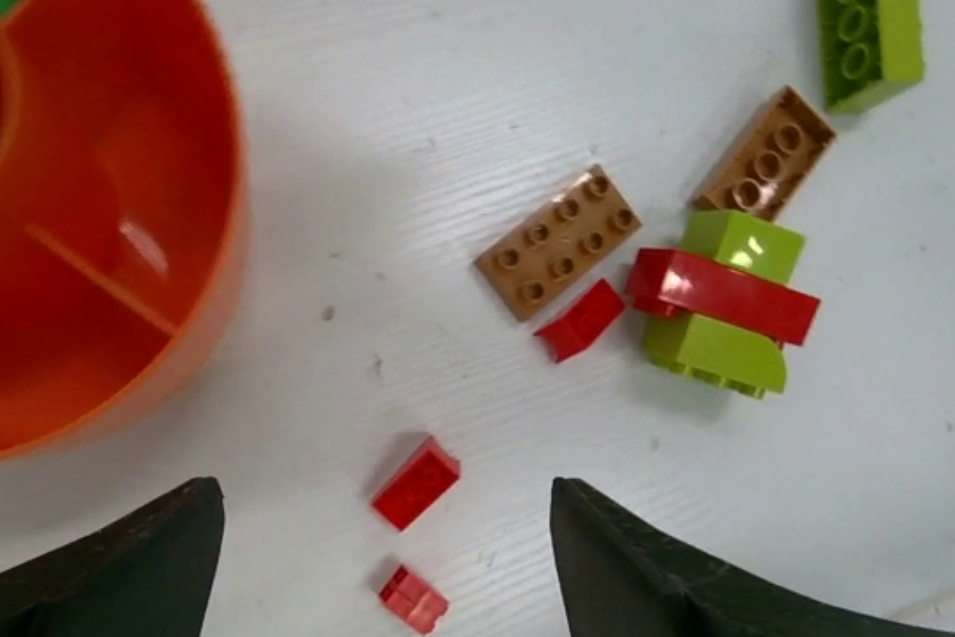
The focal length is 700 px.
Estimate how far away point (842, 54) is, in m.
0.30
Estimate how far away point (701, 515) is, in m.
0.29
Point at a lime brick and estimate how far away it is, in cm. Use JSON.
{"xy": [868, 16], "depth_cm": 28.3}
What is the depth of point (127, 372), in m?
0.24
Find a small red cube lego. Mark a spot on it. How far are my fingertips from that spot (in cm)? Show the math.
Where the fingertips would meet: pixel (381, 493), depth ~ 14.9 cm
Small red cube lego: pixel (429, 470), depth ~ 25.5 cm
Forward = object depth - fingertip depth = 25.5 - 14.9 = 10.6 cm
Right of the fingertips ~ 1.3 cm
Down from the fingertips ~ 0.3 cm
Total distance = sqrt(forward**2 + right**2 + down**2) = sqrt(10.6**2 + 1.3**2 + 0.3**2) = 10.7 cm
